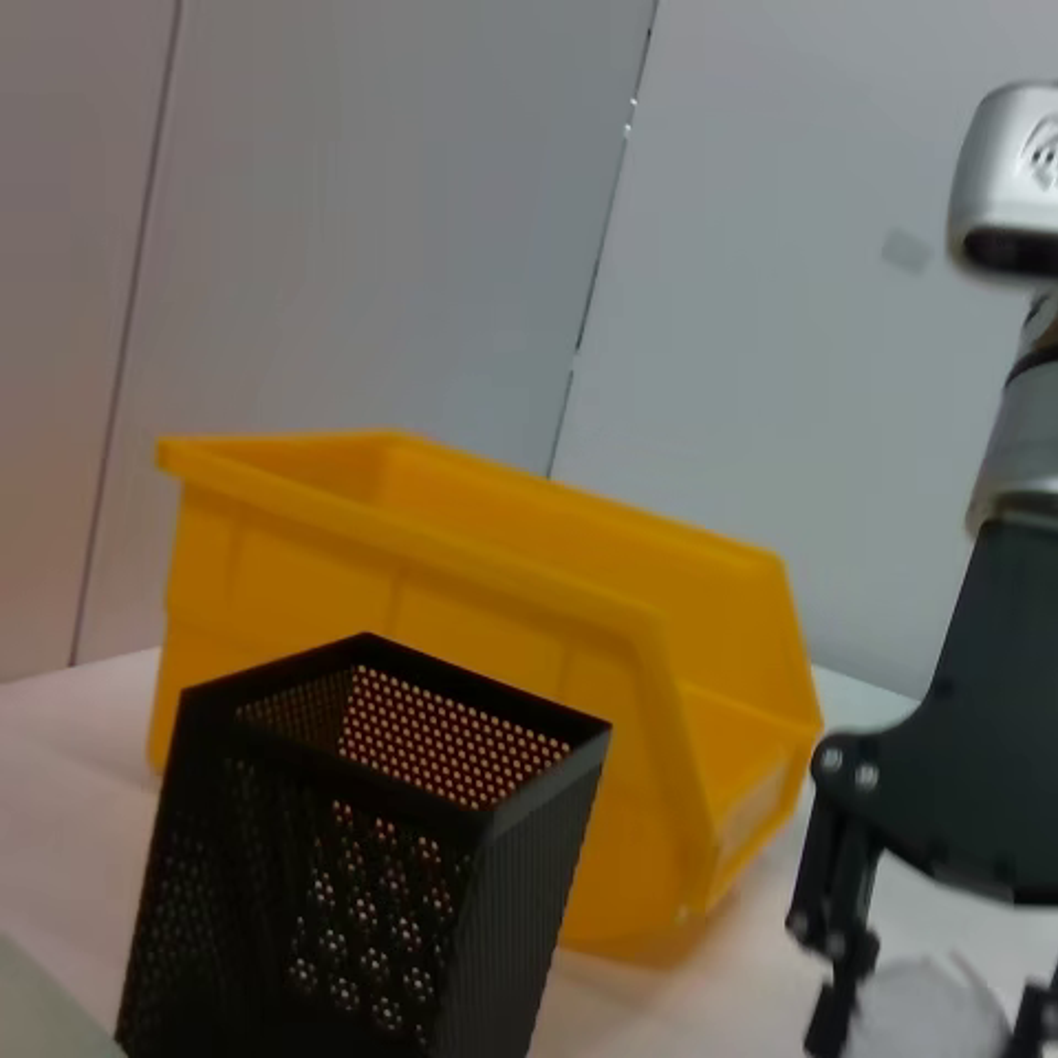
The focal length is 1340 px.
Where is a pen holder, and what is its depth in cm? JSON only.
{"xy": [355, 862], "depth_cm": 26.9}
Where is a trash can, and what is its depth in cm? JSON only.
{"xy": [488, 598], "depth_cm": 41.7}
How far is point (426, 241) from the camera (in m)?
0.702
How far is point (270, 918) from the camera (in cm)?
27.6
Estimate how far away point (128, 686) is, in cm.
55.4
